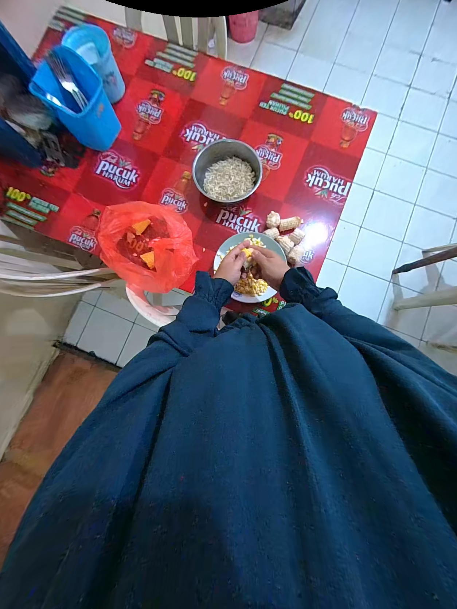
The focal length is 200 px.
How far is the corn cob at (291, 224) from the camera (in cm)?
62.1
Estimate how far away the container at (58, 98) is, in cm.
59.5
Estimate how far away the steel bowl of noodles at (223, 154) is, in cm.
62.6
